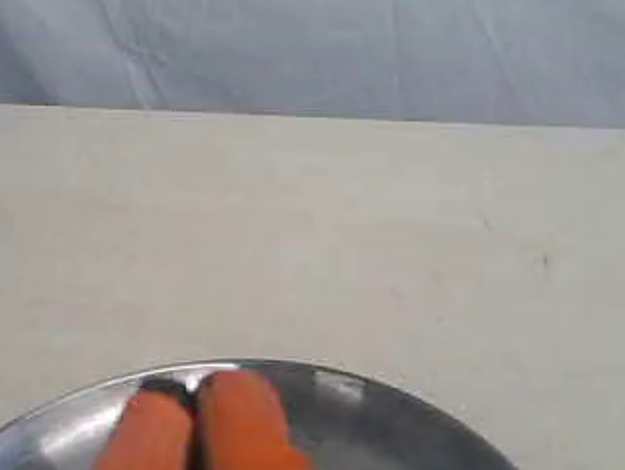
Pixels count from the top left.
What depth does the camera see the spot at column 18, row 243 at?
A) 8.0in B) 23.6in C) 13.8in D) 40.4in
B
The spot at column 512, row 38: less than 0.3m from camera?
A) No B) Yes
A
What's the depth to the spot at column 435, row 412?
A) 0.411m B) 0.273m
A
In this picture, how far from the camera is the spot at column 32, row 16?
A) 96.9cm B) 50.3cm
A
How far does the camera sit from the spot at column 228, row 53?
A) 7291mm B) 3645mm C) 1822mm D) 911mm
D
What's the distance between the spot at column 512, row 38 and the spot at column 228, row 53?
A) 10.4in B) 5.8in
A
